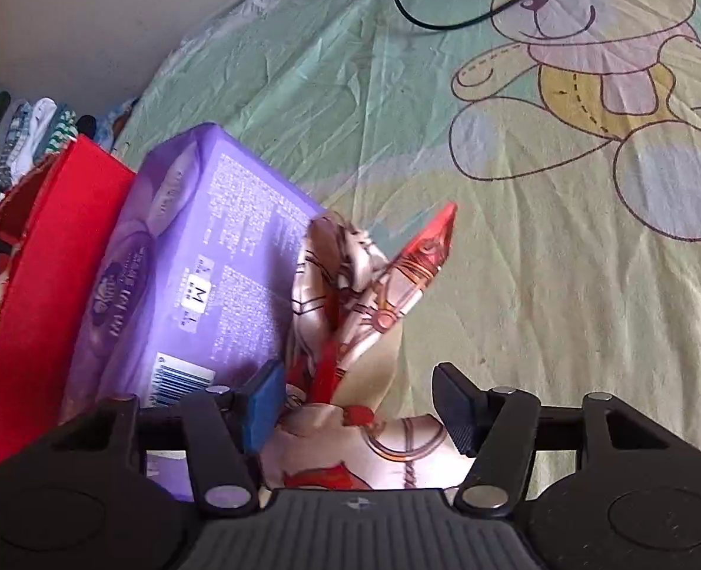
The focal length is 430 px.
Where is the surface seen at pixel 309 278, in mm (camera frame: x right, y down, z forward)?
(-12, -2, 132)

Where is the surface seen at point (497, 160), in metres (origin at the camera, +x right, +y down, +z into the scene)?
(0.069, -0.058, 0.193)

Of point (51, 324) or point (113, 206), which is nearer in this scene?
point (51, 324)

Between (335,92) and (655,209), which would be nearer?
(655,209)

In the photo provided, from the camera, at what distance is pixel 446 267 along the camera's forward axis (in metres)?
0.187

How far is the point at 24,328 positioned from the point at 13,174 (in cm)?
56.6

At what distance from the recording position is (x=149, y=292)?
13.7 cm

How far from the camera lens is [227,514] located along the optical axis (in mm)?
55

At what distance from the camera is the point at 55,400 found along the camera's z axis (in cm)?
17.1

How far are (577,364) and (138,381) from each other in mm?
151

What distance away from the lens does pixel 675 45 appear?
15.5cm

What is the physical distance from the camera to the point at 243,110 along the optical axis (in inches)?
13.34

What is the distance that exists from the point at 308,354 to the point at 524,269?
0.095 metres

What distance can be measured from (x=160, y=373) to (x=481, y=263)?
0.430 ft

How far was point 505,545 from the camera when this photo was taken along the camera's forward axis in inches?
1.87

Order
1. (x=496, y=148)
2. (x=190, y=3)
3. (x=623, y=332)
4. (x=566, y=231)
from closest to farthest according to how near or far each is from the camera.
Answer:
1. (x=623, y=332)
2. (x=566, y=231)
3. (x=496, y=148)
4. (x=190, y=3)

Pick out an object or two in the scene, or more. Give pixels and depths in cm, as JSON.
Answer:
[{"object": "cloth-covered tabletop", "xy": [535, 291], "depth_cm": 16.1}, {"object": "purple tissue pack", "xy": [206, 256], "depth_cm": 15.0}, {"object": "red box", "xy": [46, 256], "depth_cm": 17.2}]

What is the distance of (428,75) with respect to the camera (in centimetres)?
24.0
